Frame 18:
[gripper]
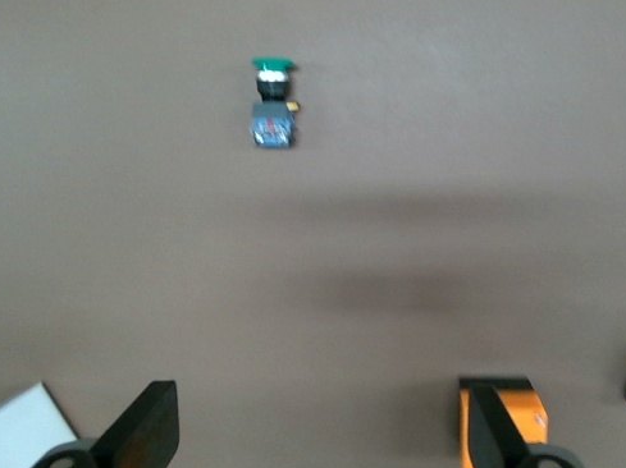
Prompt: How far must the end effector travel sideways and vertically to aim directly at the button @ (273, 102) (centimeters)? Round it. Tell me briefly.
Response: Shift it 7 cm left and 13 cm up.

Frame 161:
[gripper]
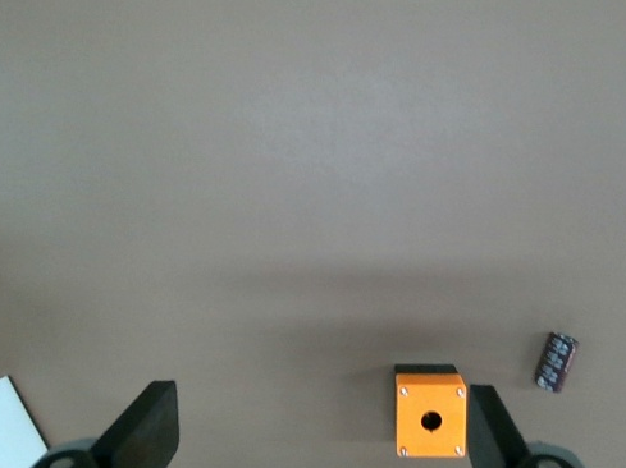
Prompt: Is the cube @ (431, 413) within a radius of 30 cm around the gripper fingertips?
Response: nope

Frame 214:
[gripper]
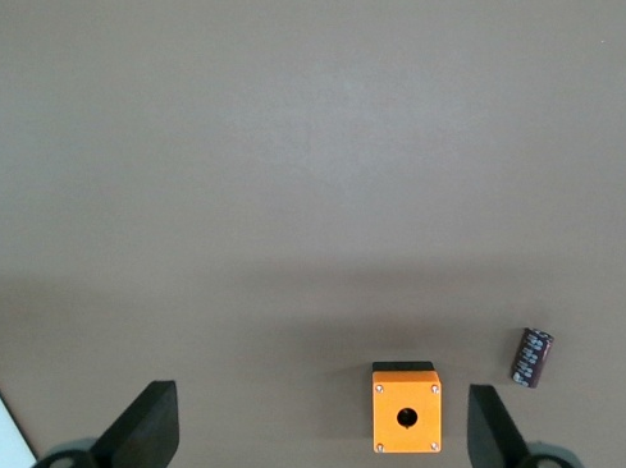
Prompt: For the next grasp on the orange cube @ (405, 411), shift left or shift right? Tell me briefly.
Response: Right.

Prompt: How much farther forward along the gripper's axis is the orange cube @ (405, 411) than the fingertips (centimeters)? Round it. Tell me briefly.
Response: Roughly 36 cm.

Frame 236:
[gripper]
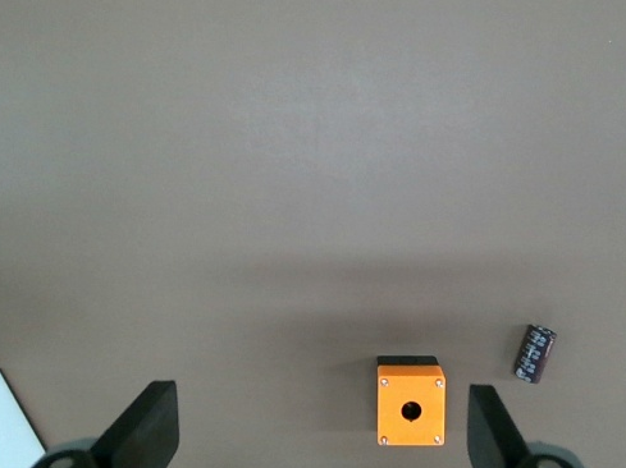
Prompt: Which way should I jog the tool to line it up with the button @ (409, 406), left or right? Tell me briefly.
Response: Confirmed: right.

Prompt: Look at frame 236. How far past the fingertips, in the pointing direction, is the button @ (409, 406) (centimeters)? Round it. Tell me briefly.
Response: The button @ (409, 406): 36 cm.

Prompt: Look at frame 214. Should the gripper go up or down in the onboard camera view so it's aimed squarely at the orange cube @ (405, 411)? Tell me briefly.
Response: Down in the wrist-cam view.

